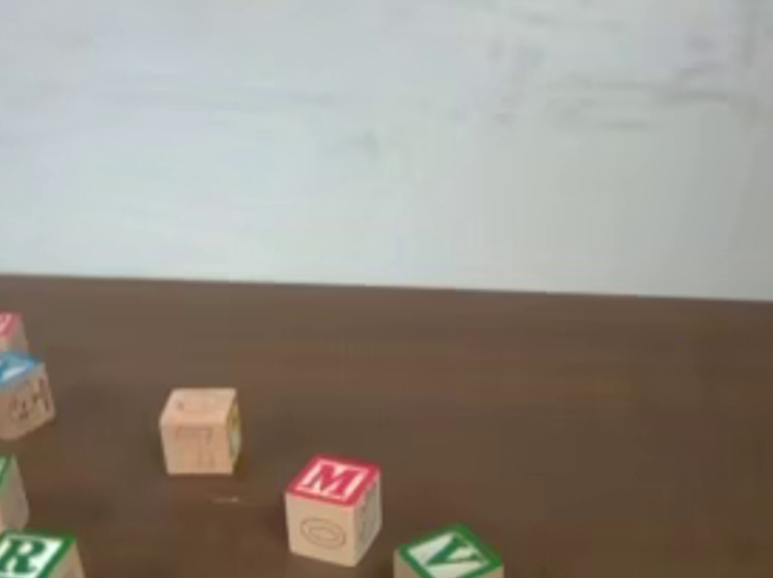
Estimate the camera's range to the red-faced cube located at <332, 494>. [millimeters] Around 370 millimeters.
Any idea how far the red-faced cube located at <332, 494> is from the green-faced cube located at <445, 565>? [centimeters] Around 6.2 centimeters.
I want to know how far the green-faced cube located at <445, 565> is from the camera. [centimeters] Around 33.4 centimeters.
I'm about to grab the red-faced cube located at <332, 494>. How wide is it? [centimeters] Around 3.9 centimeters.
